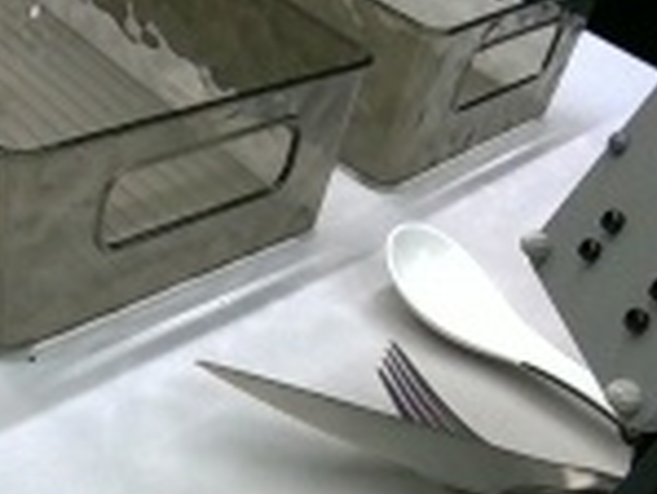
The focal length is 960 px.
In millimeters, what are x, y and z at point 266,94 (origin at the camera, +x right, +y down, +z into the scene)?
(-20, -48, 307)

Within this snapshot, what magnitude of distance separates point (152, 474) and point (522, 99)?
295 mm

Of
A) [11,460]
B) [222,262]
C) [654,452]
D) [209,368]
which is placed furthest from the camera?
[222,262]

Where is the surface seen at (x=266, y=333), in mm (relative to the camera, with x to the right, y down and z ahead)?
(-22, 30, 332)

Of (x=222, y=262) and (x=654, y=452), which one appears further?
(x=222, y=262)

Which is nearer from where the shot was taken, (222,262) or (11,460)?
(11,460)

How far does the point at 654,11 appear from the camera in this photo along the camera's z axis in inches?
46.34

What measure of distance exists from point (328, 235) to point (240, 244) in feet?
0.164

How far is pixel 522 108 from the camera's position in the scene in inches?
19.35

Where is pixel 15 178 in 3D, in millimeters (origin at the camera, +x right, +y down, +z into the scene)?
(-83, -18, 249)

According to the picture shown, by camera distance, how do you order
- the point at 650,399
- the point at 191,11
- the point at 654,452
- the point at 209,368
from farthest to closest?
1. the point at 191,11
2. the point at 209,368
3. the point at 654,452
4. the point at 650,399

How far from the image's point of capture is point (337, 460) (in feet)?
0.959

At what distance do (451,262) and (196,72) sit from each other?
137 millimetres

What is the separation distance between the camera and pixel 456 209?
0.428 metres

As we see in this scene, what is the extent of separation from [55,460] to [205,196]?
0.471 ft

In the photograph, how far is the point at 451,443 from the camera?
0.946ft

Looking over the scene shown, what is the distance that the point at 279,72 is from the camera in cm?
37.7

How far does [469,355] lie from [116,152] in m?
0.152

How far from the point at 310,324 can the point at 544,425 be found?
0.287 ft

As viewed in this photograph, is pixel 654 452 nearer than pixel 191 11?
Yes

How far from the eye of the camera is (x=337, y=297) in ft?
1.173

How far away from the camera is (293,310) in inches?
13.58

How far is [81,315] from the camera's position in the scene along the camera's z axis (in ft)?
0.994
